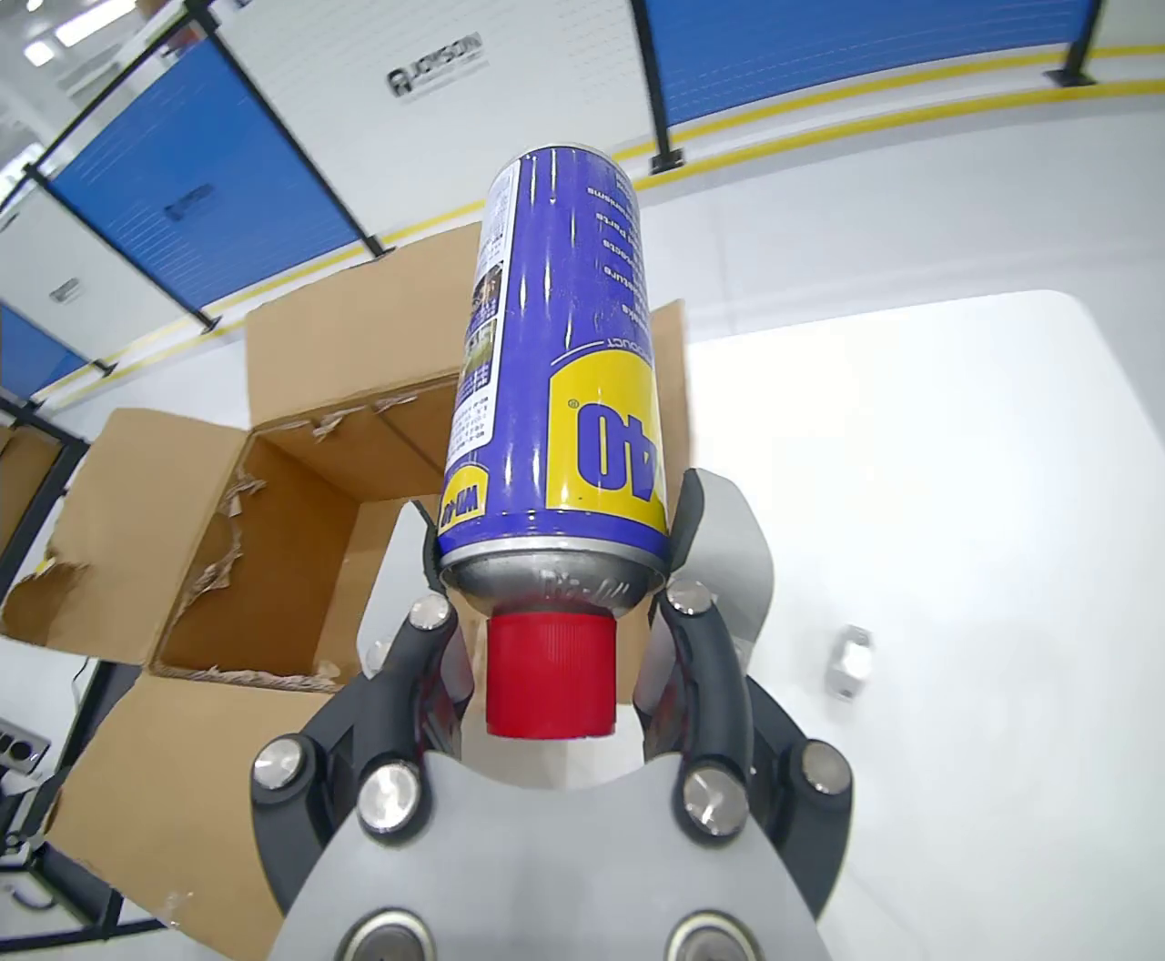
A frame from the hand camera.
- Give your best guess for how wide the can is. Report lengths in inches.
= 2.2
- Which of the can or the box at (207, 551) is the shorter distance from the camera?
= can
